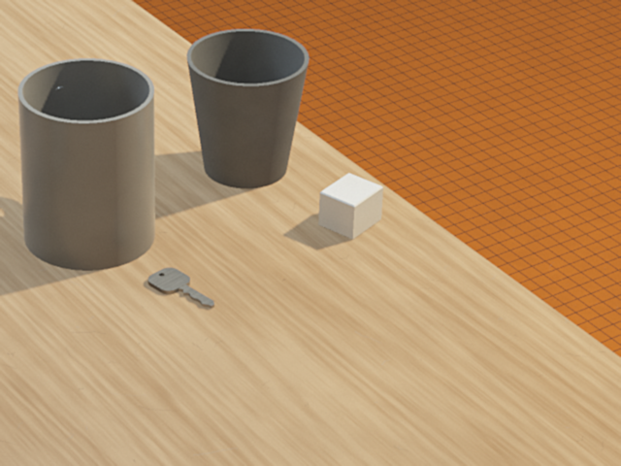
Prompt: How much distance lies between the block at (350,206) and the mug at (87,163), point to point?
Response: About 0.2 metres apart.

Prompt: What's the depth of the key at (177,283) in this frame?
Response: Somewhere near 1.5 metres.

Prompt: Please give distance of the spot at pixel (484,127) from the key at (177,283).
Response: Somewhere around 2.2 metres.

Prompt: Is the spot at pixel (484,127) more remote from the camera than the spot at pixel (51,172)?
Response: Yes.

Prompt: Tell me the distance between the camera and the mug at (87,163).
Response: That's 1.4 metres.

